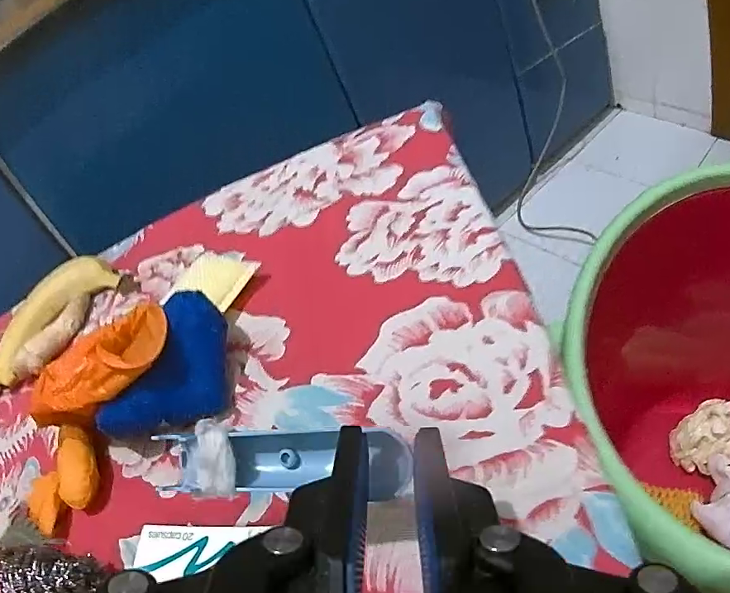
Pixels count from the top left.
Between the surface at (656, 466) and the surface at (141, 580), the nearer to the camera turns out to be the surface at (141, 580).
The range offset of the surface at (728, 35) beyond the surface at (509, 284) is 56.3 centimetres.
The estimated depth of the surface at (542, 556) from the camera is 7.1 centimetres.
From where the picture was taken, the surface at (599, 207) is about 101.6 centimetres away.
